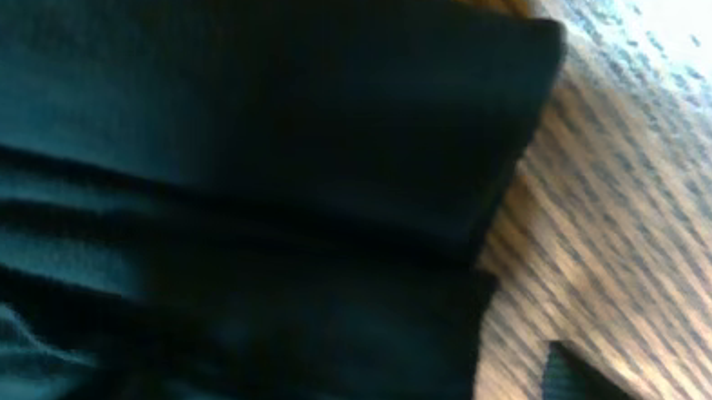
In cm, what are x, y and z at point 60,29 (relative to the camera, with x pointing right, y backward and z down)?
(-4.3, -8.3, -2.5)

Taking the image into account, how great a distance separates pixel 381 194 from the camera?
0.090 m

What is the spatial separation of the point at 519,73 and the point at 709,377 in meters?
0.064

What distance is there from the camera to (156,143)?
0.287 feet

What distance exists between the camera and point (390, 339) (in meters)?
0.097

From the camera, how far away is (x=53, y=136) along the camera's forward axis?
89mm

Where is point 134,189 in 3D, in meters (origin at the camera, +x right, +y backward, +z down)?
(-0.034, -0.091, -0.002)

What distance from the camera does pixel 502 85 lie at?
0.083 metres

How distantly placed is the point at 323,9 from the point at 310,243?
3.6 centimetres

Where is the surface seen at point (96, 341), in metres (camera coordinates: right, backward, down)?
(-0.042, -0.098, 0.023)

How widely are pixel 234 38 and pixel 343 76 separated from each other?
0.054 ft

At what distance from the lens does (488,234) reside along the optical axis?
9.6cm

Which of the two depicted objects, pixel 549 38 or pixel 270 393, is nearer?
pixel 549 38

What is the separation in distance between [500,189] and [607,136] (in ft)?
0.056

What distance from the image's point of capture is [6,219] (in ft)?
0.305

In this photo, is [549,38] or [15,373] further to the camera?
[15,373]

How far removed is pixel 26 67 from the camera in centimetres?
8.5

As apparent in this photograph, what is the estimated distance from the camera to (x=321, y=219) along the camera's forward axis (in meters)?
0.093

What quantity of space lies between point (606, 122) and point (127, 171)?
7.1 cm

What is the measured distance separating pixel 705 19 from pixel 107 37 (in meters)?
0.081
